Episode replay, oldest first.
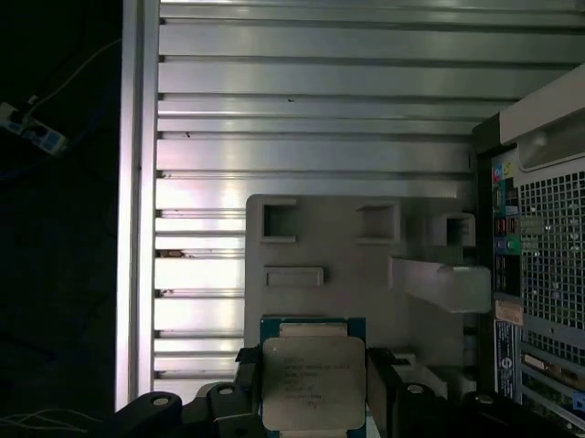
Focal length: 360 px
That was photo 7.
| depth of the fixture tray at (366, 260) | 35.7 centimetres |
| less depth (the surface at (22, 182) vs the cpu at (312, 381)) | the cpu at (312, 381) |
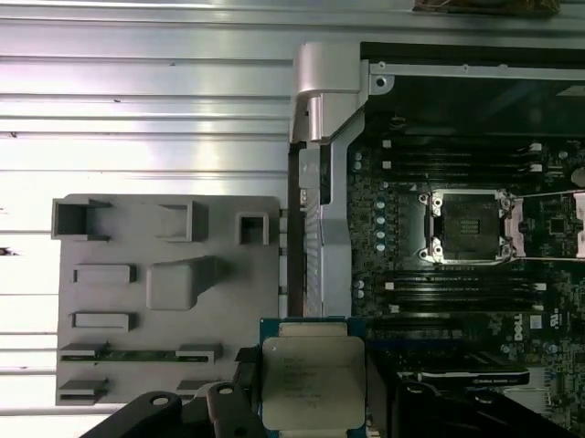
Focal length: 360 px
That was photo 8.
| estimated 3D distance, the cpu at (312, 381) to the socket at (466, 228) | 27.5 centimetres |
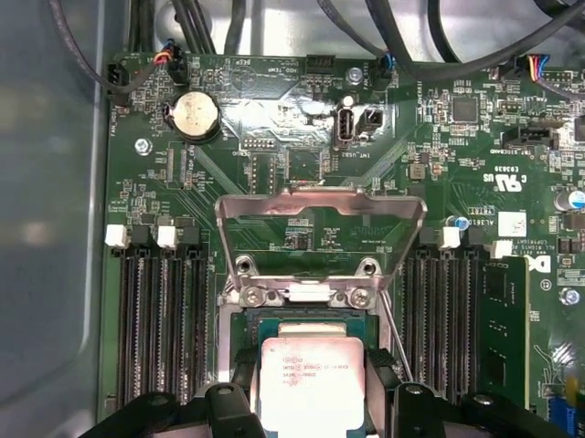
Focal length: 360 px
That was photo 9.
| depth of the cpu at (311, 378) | 14.2 centimetres |
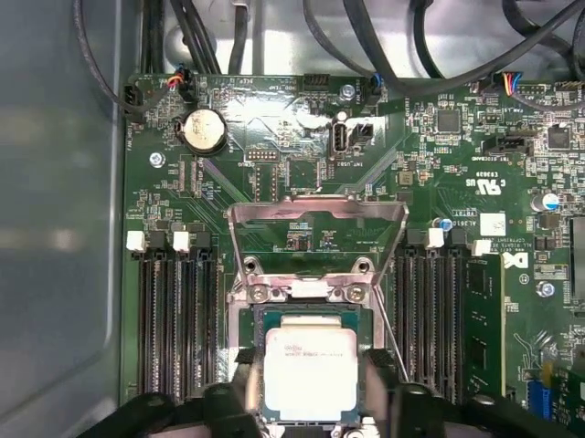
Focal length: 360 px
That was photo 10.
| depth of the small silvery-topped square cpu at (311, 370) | 17.0 centimetres |
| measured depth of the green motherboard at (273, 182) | 18.1 centimetres |
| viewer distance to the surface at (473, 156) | 18.4 centimetres |
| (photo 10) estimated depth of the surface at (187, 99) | 17.8 centimetres |
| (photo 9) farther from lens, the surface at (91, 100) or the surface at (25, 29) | the surface at (91, 100) |
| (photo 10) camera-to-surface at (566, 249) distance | 18.4 centimetres |
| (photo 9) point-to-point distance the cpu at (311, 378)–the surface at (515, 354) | 7.8 centimetres |
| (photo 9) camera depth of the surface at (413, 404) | 9.8 centimetres |
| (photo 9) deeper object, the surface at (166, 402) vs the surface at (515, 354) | the surface at (515, 354) |
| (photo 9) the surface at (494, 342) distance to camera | 14.8 centimetres |
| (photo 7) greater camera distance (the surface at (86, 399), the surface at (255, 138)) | the surface at (86, 399) |
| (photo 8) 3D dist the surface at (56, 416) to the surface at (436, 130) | 47.2 centimetres |
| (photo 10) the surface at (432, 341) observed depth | 17.8 centimetres |
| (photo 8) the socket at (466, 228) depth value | 35.7 centimetres |
